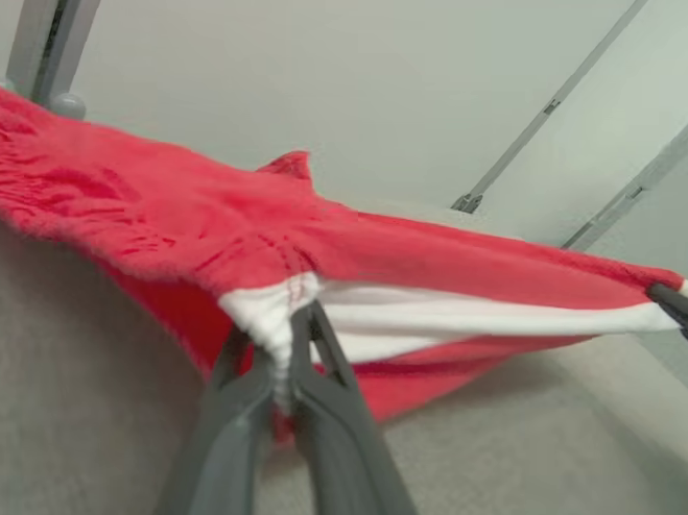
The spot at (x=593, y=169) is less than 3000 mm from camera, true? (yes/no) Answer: yes
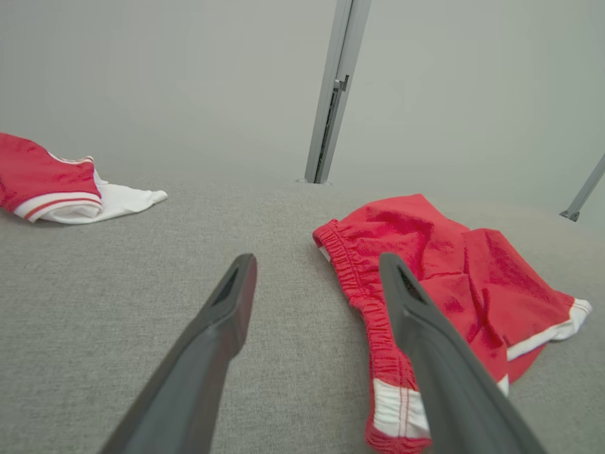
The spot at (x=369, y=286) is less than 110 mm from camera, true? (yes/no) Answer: no
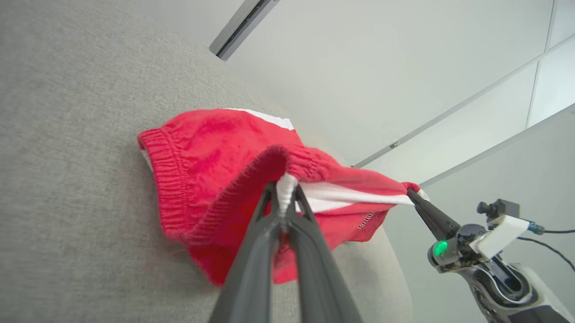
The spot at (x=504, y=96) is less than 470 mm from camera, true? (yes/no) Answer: no
